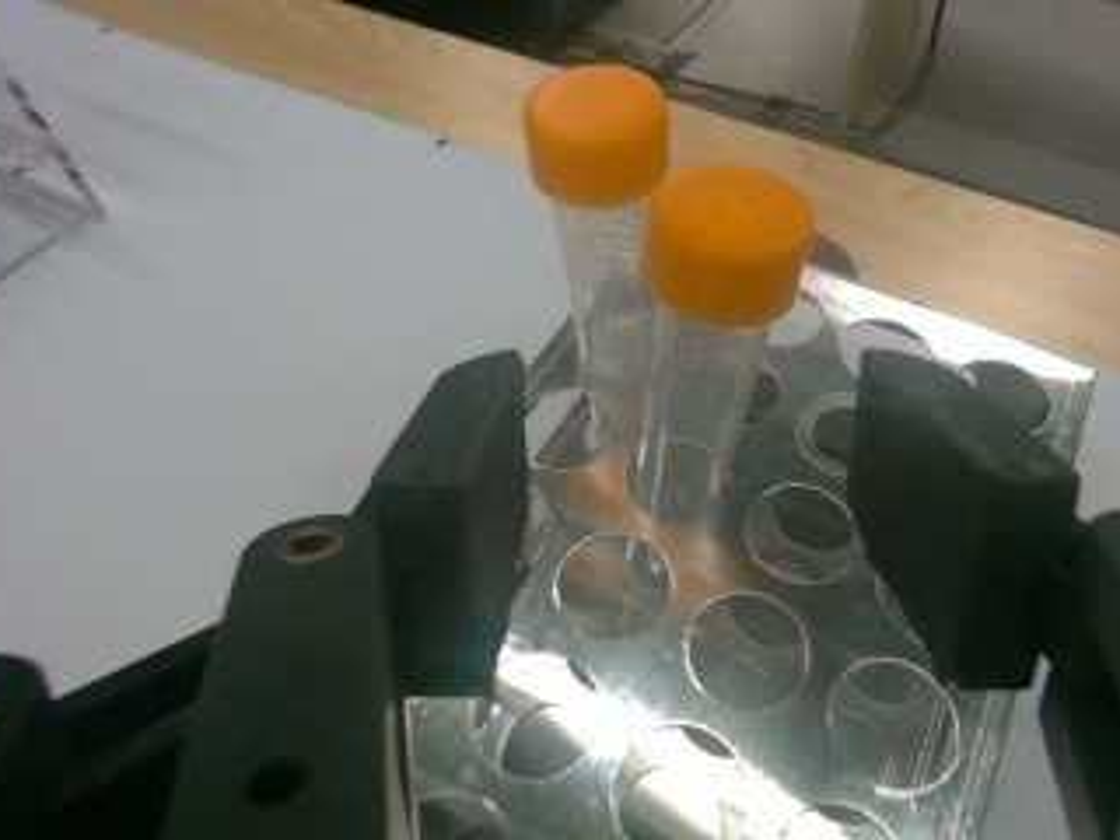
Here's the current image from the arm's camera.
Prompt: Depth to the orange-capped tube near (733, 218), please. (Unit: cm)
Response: 9.3 centimetres

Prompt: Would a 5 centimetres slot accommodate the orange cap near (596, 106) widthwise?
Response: Yes

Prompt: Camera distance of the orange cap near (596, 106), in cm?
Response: 10.9 centimetres

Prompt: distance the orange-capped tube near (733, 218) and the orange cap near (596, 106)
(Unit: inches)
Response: 1.2 inches

